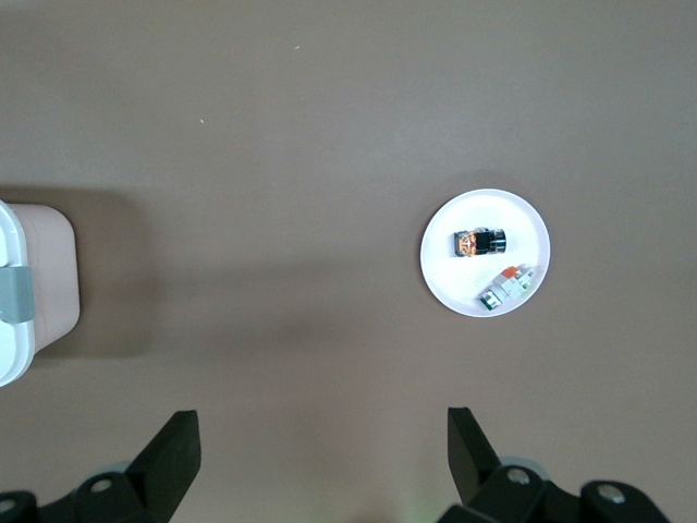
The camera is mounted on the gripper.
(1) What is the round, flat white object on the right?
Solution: It looks like a small plate or dish.
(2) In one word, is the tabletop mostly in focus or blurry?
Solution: Focus
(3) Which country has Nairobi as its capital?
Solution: Kenya
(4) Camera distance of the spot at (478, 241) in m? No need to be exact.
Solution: Approx. 0.58 m
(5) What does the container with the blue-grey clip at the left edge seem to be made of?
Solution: It seems to be made of plastic.
